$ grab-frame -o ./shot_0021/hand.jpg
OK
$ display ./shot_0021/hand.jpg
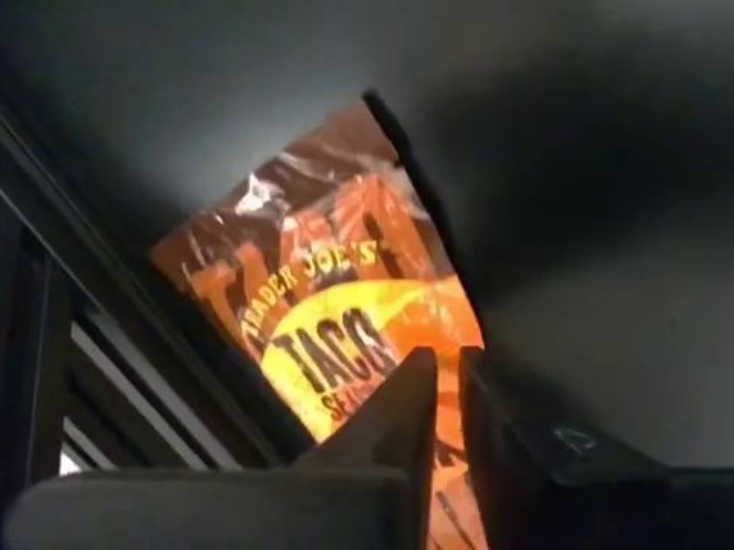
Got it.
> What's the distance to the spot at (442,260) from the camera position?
11.7 centimetres.
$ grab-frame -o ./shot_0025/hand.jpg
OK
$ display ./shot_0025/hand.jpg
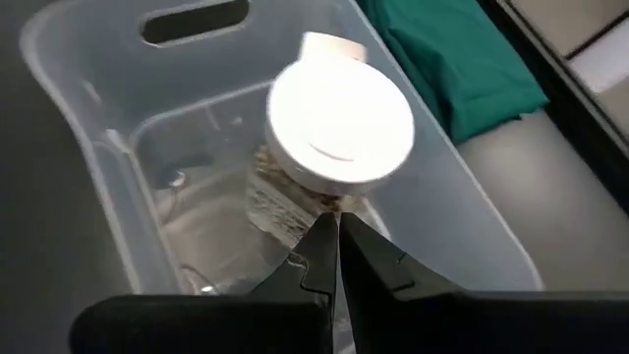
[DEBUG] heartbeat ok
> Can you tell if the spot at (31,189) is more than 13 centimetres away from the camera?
Yep.
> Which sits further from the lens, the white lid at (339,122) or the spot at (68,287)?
The spot at (68,287).
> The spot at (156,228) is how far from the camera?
20.5 centimetres.
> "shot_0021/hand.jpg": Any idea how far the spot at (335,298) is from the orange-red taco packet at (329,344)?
1.5 centimetres.
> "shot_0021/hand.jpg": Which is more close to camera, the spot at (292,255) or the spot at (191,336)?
The spot at (292,255).
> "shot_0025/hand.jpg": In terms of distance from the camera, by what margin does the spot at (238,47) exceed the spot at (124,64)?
3.1 centimetres.
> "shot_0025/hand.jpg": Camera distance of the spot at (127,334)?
3.2 centimetres.
